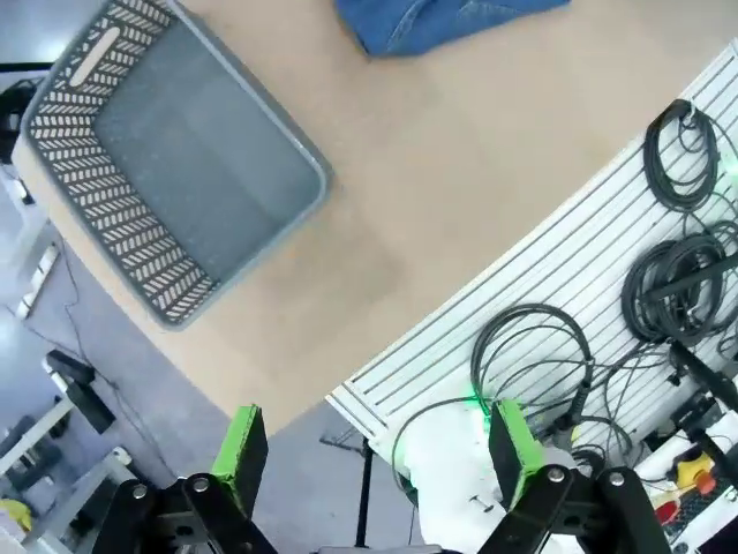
Roughly how much farther back than the spot at column 632, row 496 is the slatted panel at column 582, row 256?
A. 24.7 centimetres
B. 51.7 centimetres
Answer: B.
whether the spot at column 65, row 126 is farther from the viewer than the spot at column 625, row 327
A. No
B. Yes
Answer: A.
The spot at column 600, row 82 — depth?
A. 157.5 centimetres
B. 38.9 centimetres
C. 78.3 centimetres
Answer: B.
Can you tell how far the spot at column 392, row 104 is from the camera?
A. 41.9 centimetres
B. 105.3 centimetres
C. 26.4 centimetres
D. 66.4 centimetres
Answer: A.
checking depth order, the spot at column 275, row 388 or the spot at column 389, row 216 nearer the camera?
A. the spot at column 389, row 216
B. the spot at column 275, row 388
Answer: A.
What is the distance between the slatted panel at column 582, row 256 and the spot at column 389, row 216, measured point to point?
A. 34.6 centimetres
B. 57.1 centimetres
Answer: A.
Give the 3D distance separating the spot at column 632, row 496 and the spot at column 625, row 327.
A. 128.6 centimetres
B. 66.9 centimetres
Answer: B.
